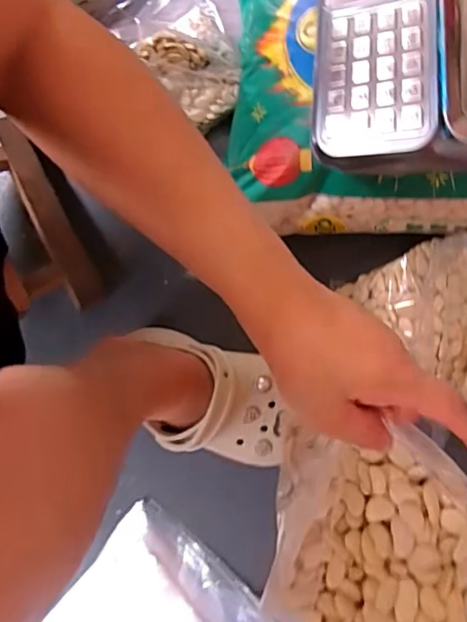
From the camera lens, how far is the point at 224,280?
0.300 m

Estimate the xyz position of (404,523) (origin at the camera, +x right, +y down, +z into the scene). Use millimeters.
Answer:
(123, 138, 400)

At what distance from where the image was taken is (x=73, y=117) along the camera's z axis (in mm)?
274

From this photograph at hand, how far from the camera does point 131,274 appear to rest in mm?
692

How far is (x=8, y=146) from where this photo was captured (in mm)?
679

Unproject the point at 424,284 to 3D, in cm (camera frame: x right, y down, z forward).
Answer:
(20.2, -2.7, 53.3)

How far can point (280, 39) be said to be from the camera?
1.635 ft

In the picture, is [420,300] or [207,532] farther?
[207,532]

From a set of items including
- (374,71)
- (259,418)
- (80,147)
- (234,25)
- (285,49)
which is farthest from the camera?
(234,25)

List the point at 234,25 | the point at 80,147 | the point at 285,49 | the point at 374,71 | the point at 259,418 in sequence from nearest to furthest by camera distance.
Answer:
the point at 80,147 < the point at 374,71 < the point at 285,49 < the point at 259,418 < the point at 234,25

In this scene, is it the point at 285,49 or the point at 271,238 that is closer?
the point at 271,238

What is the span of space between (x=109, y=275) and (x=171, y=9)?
0.369m

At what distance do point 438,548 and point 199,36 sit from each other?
0.594m

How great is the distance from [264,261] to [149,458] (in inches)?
17.41

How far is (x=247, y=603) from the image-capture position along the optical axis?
2.120 ft

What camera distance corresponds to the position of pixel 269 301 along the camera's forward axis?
11.62 inches

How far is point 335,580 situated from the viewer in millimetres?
407

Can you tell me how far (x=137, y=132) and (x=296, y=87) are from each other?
27.2 centimetres

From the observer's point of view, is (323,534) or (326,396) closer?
(326,396)

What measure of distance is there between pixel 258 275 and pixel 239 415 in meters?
0.299

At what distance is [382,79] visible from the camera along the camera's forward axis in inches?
15.68

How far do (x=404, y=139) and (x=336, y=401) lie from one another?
0.223m

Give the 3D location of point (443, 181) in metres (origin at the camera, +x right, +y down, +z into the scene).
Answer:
(0.208, -0.124, 0.466)
